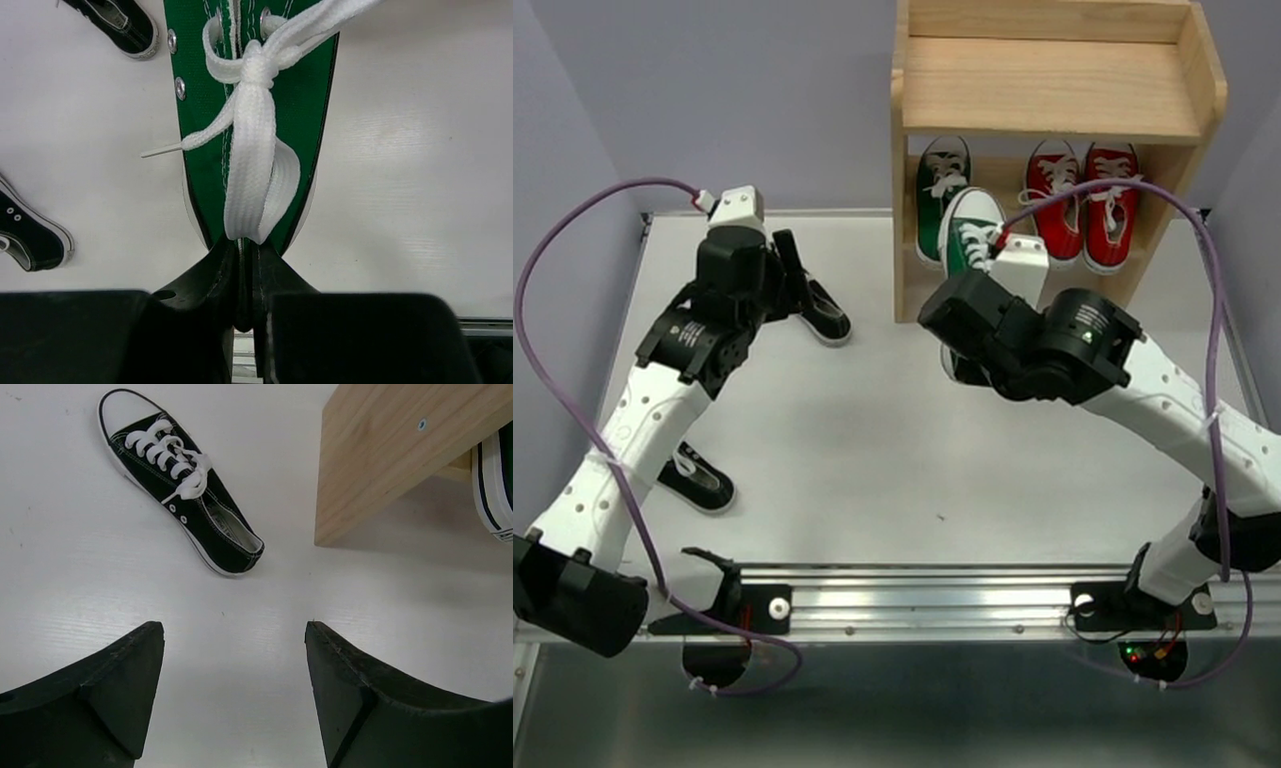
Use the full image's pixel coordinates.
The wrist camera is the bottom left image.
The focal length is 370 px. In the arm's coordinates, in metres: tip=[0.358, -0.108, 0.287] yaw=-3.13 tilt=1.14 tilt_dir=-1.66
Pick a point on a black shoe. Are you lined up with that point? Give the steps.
Black shoe: pixel (180, 478)
Going straight down, the gripper lands at: (189, 659)
Gap right in the image ≈ -0.020 m
Gap up in the image ≈ 0.173 m
Image right, in the arm's axes = (cos(yaw), sin(yaw)) = (cos(-3.13), sin(-3.13)) = (-1.000, -0.012)
Image up, in the arm's axes = (-sin(yaw), cos(yaw)) = (0.012, -1.000)
Move = gap right × image right + gap up × image up = -0.020 × (-1.000, -0.012) + 0.173 × (0.012, -1.000) = (0.022, -0.173) m
New position = tip + move = (0.358, -0.108) + (0.022, -0.173) = (0.380, -0.281) m
Length of the move = √(0.022² + (-0.173)²) = 0.174 m
Lined up (within 0.02 m)? 0.174 ≥ 0.02, so no
